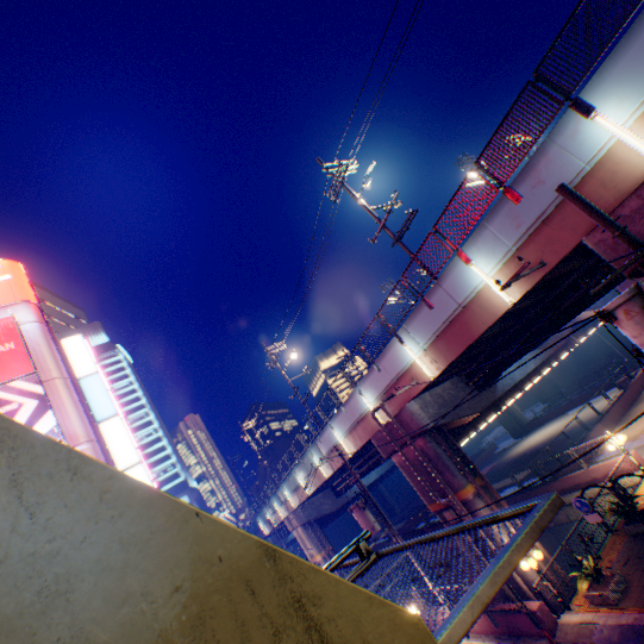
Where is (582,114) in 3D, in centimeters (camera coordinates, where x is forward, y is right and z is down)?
(971, 637, -505)

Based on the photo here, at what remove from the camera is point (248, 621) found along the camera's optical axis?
3.84ft

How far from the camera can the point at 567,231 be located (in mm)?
10819

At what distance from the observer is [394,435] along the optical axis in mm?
18437

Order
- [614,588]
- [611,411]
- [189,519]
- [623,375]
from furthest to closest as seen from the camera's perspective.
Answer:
1. [623,375]
2. [611,411]
3. [614,588]
4. [189,519]

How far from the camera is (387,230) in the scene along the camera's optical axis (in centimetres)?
1645

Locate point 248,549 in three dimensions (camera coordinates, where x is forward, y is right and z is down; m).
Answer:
(1.29, -0.26, 0.79)

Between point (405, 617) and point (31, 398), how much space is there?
81.5ft

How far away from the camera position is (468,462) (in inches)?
663

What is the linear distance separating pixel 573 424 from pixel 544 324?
28.2 m

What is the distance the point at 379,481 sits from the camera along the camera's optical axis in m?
39.2

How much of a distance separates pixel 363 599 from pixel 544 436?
46.8 m

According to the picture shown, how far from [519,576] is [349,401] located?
10867 millimetres

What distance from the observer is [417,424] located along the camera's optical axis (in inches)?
674

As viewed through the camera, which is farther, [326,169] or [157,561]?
[326,169]

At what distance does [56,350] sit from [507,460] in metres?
43.7

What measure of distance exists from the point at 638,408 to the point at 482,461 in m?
26.6

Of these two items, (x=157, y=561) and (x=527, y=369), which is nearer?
(x=157, y=561)

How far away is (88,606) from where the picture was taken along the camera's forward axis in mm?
1080

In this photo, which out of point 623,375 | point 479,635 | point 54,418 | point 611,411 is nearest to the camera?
point 479,635

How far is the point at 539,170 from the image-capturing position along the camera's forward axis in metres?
10.8

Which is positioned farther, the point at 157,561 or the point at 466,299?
the point at 466,299

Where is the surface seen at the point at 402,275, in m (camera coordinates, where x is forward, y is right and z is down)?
(15.66, 3.27, -1.86)
